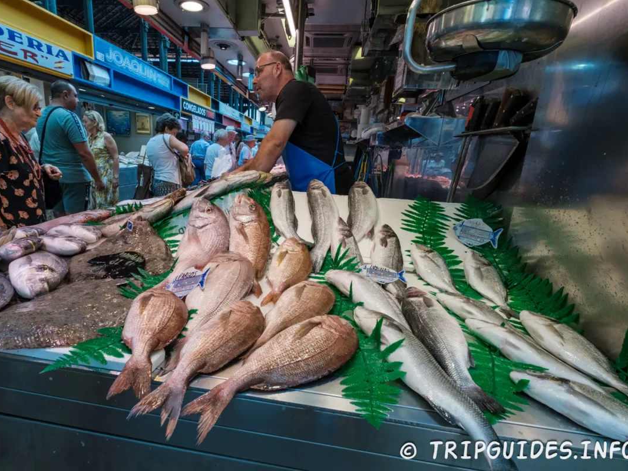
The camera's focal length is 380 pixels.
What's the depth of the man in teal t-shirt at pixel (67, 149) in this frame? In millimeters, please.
Around 2733 mm.
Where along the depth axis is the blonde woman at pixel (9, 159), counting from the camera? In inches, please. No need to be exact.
The blonde woman at pixel (9, 159) sits about 77 in away.
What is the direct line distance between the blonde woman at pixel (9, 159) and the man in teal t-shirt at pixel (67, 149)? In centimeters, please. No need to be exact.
Just about 82 cm.
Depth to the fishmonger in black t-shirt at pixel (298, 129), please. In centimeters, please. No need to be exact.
It's roughly 207 cm from the lens.
